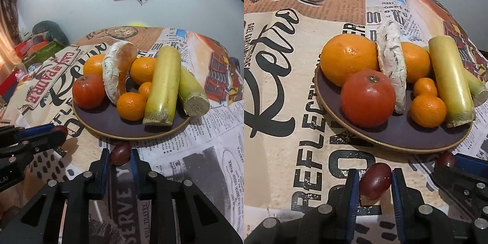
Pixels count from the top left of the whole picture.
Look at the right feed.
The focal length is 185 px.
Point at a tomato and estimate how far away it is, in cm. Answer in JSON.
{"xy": [368, 97], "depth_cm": 14.1}
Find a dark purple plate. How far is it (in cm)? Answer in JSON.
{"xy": [406, 138], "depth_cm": 17.3}
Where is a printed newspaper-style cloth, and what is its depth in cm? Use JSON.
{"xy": [256, 101], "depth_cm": 16.4}
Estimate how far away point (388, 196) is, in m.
0.14
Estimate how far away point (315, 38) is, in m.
0.26
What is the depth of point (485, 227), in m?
0.06
